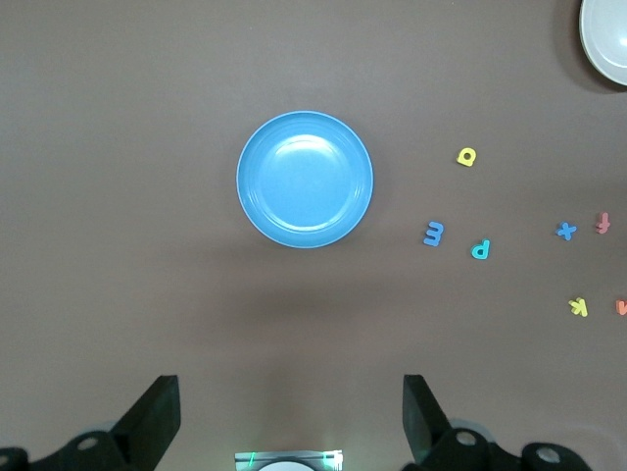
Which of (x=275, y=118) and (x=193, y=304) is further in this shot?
(x=193, y=304)

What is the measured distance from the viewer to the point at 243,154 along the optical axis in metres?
0.540

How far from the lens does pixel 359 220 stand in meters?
0.561

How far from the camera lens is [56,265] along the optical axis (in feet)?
1.960

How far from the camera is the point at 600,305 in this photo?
2.084 feet

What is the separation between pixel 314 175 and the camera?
0.568m

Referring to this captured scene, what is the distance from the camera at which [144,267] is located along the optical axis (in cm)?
60.2

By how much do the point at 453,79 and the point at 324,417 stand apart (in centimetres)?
59.0

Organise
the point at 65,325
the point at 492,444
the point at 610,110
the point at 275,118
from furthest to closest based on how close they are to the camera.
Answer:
the point at 65,325 > the point at 610,110 > the point at 275,118 > the point at 492,444

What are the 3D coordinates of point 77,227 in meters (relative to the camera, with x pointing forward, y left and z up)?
(0.584, 0.370, 0.020)

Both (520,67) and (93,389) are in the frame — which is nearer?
(520,67)

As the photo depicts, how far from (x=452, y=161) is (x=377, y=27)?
0.220 meters

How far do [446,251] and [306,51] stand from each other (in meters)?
0.368

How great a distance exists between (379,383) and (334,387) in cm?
7.9

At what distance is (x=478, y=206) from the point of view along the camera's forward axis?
1.939 feet

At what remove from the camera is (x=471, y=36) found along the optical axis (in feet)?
1.757

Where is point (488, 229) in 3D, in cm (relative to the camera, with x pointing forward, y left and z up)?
(60.0, -27.2, 1.7)

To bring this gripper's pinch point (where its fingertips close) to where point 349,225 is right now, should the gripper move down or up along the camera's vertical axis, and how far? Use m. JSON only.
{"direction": "up", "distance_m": 0.084}

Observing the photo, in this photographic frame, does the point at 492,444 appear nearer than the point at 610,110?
Yes

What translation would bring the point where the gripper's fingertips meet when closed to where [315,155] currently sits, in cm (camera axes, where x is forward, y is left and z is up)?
(39.7, -0.9, 18.7)

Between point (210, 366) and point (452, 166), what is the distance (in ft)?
1.676

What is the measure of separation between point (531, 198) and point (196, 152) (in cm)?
52.0

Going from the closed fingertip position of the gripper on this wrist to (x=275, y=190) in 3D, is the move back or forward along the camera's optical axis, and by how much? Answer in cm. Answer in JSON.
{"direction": "forward", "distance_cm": 40.7}

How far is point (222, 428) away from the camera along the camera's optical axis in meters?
0.672

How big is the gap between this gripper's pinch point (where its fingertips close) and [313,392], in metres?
0.534

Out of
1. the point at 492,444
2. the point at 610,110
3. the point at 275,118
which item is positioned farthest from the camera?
the point at 610,110

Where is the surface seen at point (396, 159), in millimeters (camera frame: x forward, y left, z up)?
(571, -120, 121)
